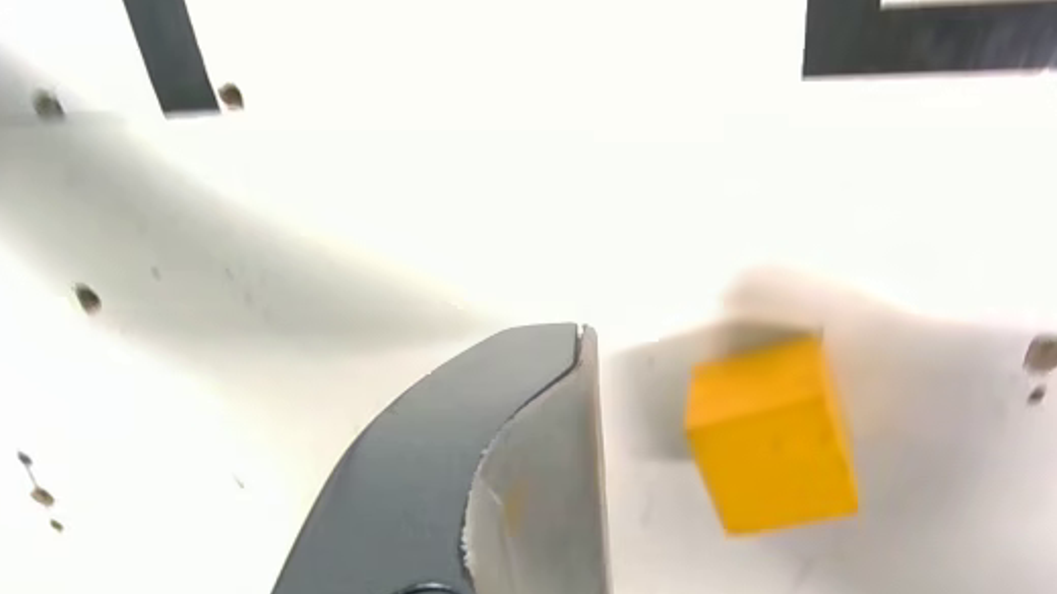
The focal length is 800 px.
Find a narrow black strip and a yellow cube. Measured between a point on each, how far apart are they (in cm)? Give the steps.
Narrow black strip: at (153, 11), depth ~ 22.5 cm
Yellow cube: at (763, 422), depth ~ 21.9 cm
Offset in the image plane ~ 20.9 cm
Depth offset = 22.5 - 21.9 = 0.6 cm
Total distance = sqrt(offset in the image plane**2 + depth offset**2) = sqrt(20.9**2 + 0.6**2) = 20.9 cm
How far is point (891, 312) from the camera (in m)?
0.233
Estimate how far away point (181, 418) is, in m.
0.307
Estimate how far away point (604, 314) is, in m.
0.251
